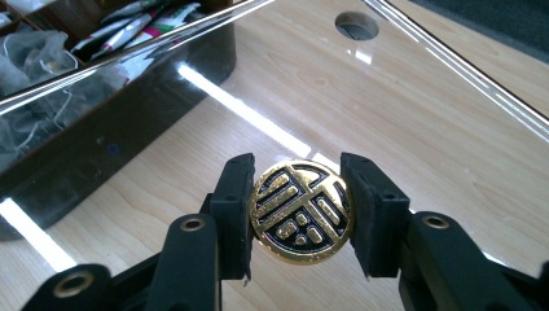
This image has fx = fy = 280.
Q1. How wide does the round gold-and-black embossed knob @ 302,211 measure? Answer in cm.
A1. 3.2 cm or so.

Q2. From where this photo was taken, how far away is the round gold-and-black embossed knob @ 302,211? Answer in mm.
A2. Depth: 87 mm.

